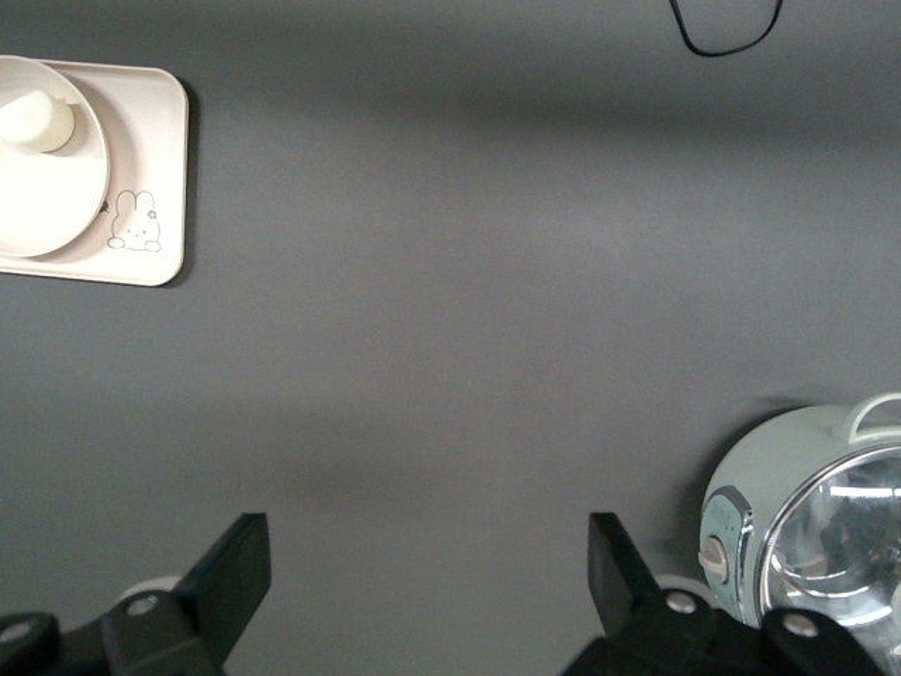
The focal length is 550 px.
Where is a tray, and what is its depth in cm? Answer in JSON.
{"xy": [148, 169], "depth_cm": 56.9}
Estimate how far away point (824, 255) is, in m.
0.54
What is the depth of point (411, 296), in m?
0.57
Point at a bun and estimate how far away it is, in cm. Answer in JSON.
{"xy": [34, 120], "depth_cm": 52.7}
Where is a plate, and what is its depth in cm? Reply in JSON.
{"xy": [58, 213], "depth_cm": 57.7}
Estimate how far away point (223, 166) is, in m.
0.57
